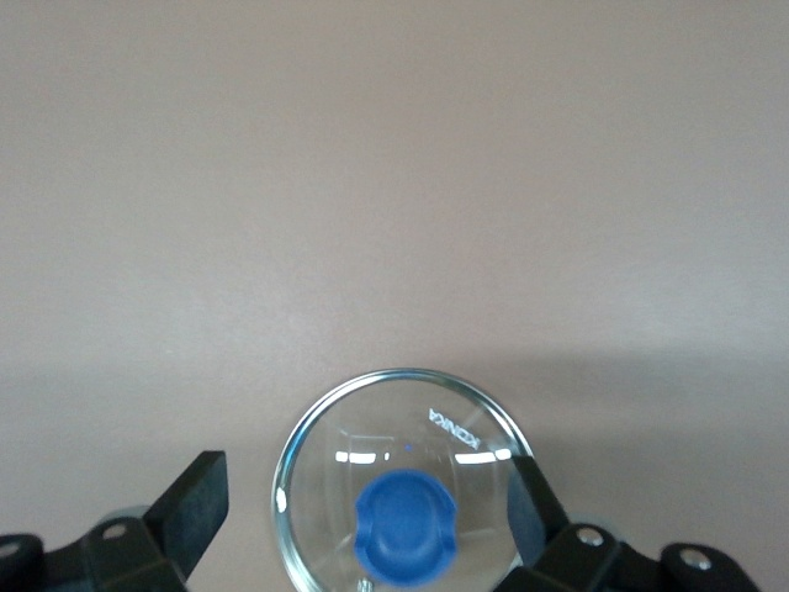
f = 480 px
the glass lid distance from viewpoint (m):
0.261
